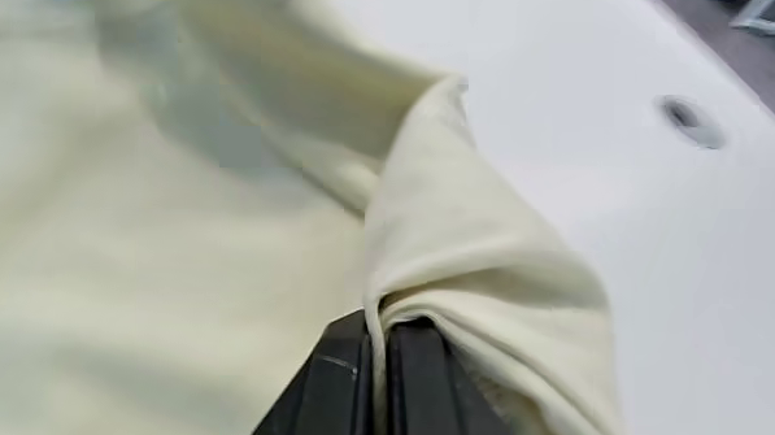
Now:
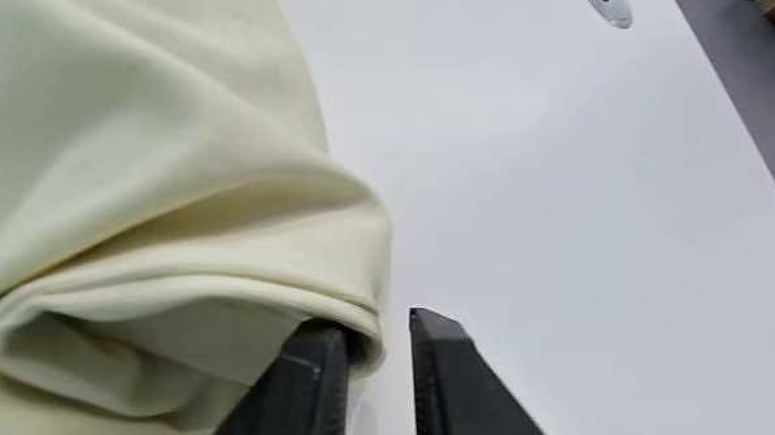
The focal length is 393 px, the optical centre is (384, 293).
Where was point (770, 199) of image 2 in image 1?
out of view
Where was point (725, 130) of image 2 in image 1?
out of view
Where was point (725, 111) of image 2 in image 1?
out of view
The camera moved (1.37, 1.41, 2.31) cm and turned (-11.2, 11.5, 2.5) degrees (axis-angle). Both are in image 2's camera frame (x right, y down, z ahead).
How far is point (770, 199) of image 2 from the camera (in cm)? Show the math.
Match in image 1: out of view, so can't triangulate
Depth ≈ 30.8 cm
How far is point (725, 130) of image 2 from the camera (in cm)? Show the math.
Match in image 1: out of view, so can't triangulate
Depth ≈ 30.7 cm
